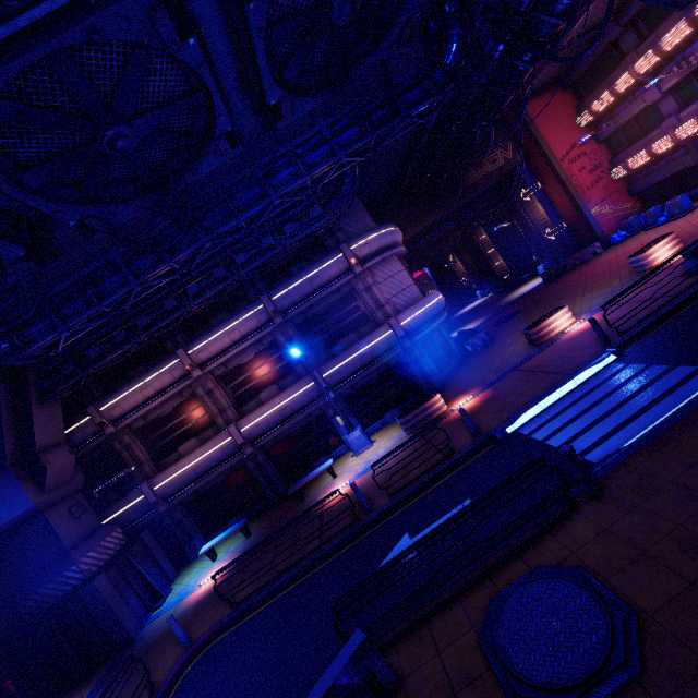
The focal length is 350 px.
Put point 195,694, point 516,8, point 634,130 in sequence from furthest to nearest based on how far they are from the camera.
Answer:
point 634,130, point 516,8, point 195,694

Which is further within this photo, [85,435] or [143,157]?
[85,435]

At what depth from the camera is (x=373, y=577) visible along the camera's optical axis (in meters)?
6.33

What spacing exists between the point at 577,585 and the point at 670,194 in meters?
31.1

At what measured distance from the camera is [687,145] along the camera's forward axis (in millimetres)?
21703

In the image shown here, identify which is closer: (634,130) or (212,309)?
(212,309)

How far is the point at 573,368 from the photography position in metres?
12.0

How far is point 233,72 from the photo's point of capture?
9297 mm

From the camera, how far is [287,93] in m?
9.39

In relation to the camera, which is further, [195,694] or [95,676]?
[95,676]

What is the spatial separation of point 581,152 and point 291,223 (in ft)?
80.5

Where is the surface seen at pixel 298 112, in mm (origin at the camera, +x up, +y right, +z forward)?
(6982, -1500, 10320)

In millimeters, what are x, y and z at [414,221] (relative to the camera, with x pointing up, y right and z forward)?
(9915, 5149, 27234)

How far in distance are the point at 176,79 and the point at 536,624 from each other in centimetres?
1237

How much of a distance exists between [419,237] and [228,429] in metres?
22.7

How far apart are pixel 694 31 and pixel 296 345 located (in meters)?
27.0

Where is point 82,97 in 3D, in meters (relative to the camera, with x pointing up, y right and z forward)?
(4.75, -5.04, 6.60)

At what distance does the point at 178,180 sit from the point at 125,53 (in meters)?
3.50

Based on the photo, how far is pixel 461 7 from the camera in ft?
37.8

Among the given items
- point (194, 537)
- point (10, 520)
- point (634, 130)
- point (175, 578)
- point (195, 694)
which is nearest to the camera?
point (195, 694)

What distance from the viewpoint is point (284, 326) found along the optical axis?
60.8 ft

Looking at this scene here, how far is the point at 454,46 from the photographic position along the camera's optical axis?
1147 cm

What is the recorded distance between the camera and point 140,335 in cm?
1520
